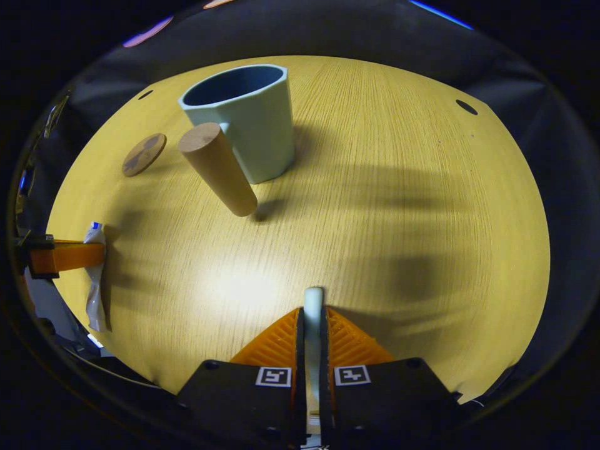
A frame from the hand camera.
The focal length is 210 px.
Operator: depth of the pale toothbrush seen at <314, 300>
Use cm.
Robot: 13.3
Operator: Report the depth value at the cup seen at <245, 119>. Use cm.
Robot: 10.4
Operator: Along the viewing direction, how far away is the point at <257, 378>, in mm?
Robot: 55
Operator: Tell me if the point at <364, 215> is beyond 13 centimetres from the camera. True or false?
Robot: true
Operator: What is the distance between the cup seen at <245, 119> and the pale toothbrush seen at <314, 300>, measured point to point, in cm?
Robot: 14.3
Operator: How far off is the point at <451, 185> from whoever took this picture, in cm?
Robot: 16.4
